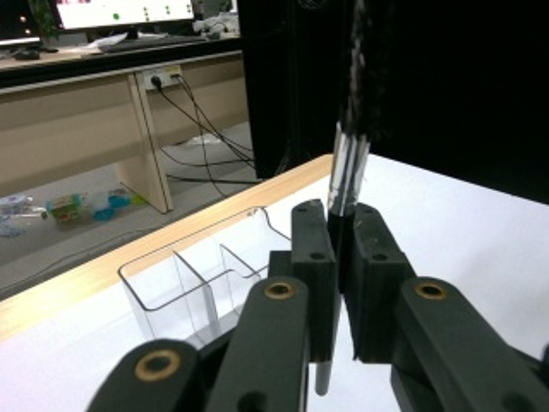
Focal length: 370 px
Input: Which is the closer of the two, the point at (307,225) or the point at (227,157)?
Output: point at (307,225)
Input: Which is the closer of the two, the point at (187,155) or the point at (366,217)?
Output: point at (366,217)
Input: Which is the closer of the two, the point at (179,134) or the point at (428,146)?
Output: point at (428,146)
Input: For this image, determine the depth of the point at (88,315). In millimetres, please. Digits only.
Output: 386
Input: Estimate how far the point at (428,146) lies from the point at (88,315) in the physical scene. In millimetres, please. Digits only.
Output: 1085
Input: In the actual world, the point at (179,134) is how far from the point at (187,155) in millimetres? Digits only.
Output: 698
